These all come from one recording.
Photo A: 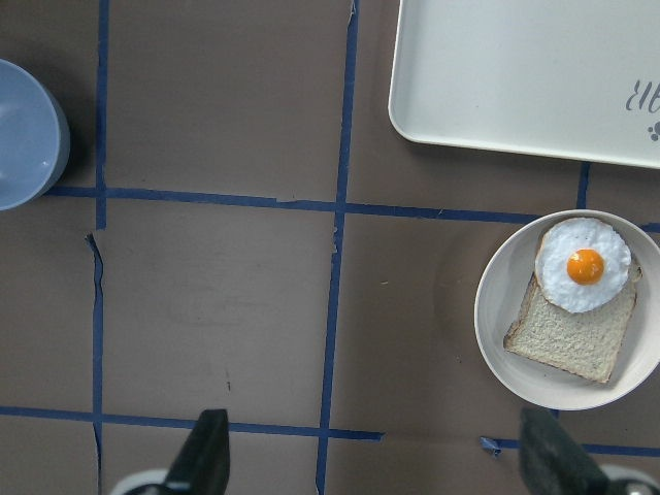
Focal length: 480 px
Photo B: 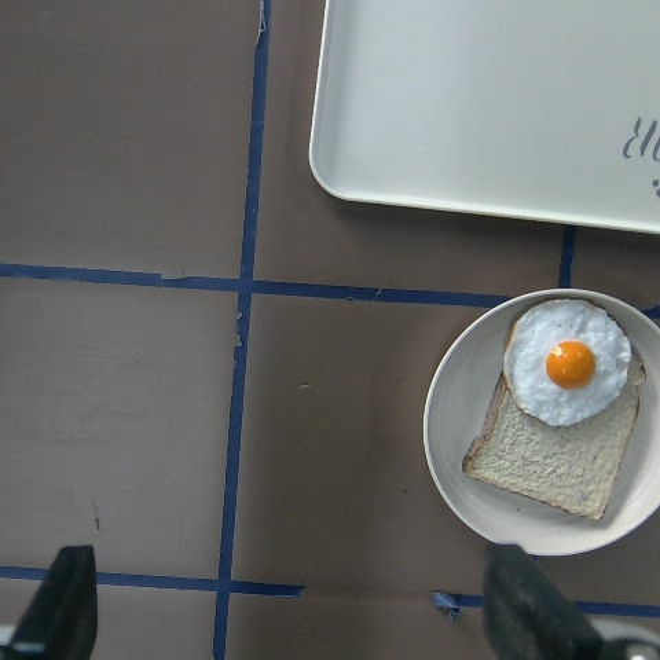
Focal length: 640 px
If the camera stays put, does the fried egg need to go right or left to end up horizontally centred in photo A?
Left.
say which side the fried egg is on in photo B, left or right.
Right.
